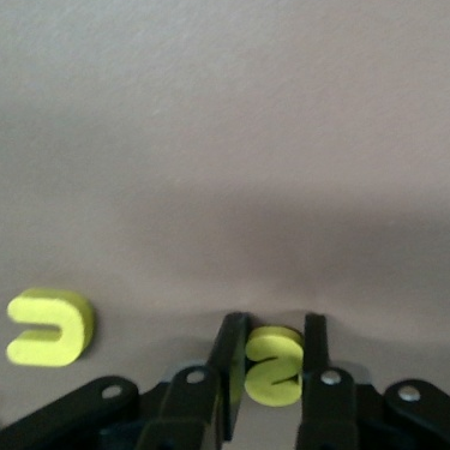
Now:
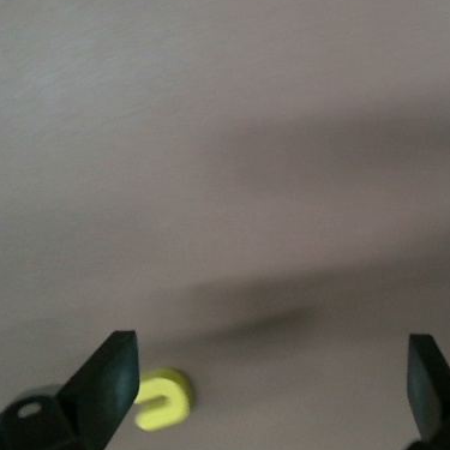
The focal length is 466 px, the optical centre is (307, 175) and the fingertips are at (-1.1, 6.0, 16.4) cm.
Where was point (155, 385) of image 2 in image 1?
[53, 310]
